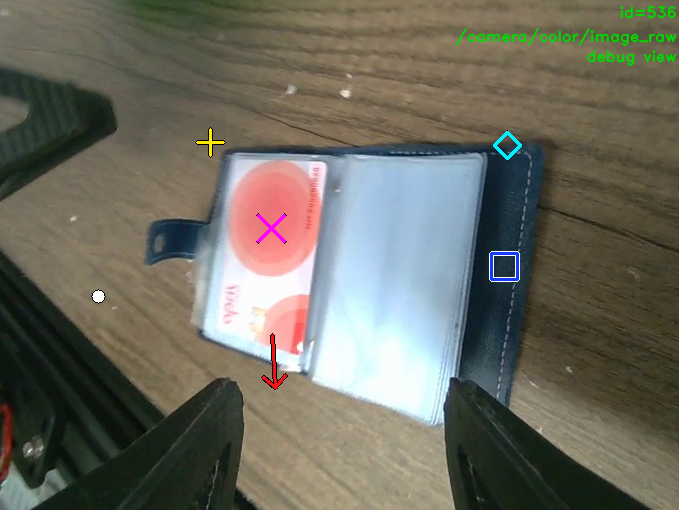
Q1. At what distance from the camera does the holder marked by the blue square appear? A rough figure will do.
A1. About 140 millimeters.

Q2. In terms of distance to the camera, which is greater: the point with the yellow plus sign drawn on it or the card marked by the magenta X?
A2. The point with the yellow plus sign drawn on it.

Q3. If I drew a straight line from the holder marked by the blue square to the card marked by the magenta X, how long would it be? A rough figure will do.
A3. About 103 millimeters.

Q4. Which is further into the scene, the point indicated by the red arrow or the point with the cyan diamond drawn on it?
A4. The point indicated by the red arrow.

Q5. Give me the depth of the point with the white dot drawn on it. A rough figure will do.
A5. About 287 millimeters.

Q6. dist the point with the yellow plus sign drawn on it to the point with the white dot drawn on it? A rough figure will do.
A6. About 143 millimeters.

